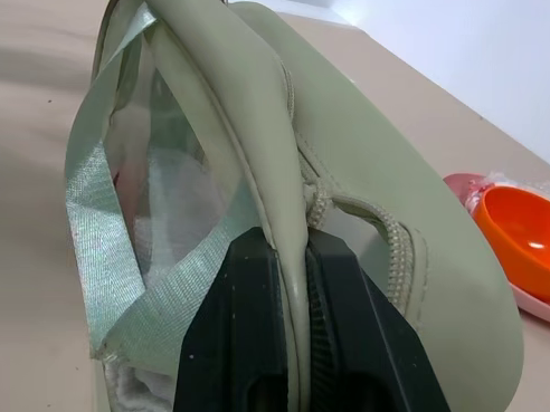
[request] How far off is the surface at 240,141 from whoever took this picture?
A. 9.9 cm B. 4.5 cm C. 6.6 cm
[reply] A
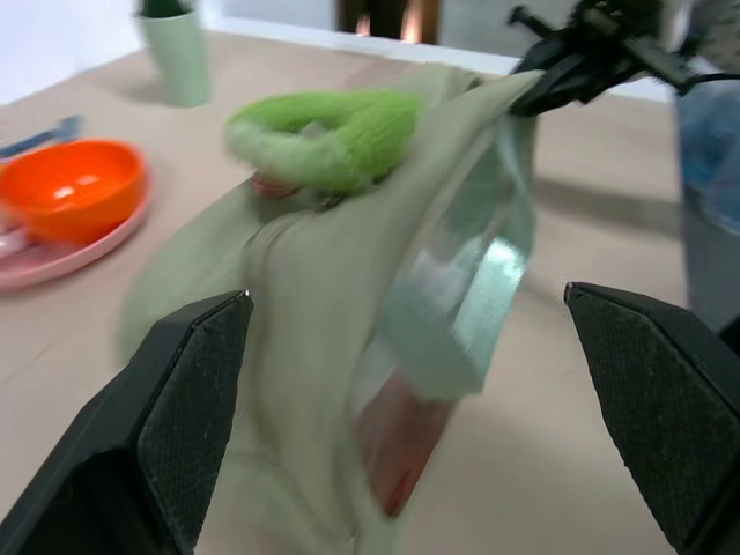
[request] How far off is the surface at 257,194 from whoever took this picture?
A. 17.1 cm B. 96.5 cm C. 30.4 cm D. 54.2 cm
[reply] A
